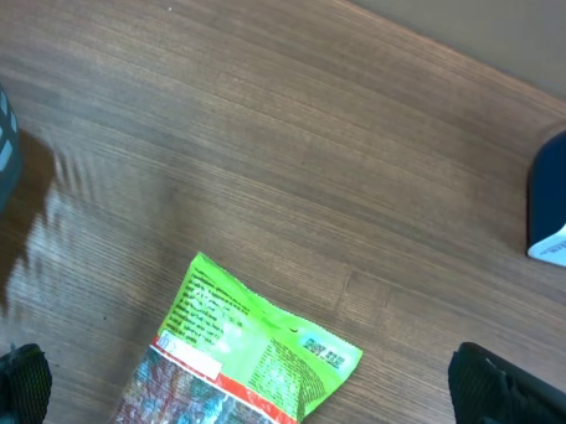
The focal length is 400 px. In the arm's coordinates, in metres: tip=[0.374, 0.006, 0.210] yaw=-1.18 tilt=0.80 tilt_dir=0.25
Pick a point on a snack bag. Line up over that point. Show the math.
Snack bag: pixel (243, 366)
Going straight down, the gripper lands at: (208, 364)
Offset right in the image ≈ 0.024 m
Offset up in the image ≈ -0.001 m
Image right, in the arm's axes = (cos(yaw), sin(yaw)) = (cos(-1.18), sin(-1.18)) = (0.381, -0.925)
Image up, in the arm's axes = (-sin(yaw), cos(yaw)) = (0.925, 0.381)
Move = offset right * image right + offset up * image up = 0.024 * (0.381, -0.925) + (-0.001) * (0.925, 0.381) = (0.008, -0.023) m
Target = tip + move = (0.374, 0.006) + (0.008, -0.023) = (0.382, -0.017) m
Distance to move = sqrt(0.008^2 + (-0.023)^2) = 0.024 m
Already lined up (within 0.02 m)? 0.024 >= 0.02, so no
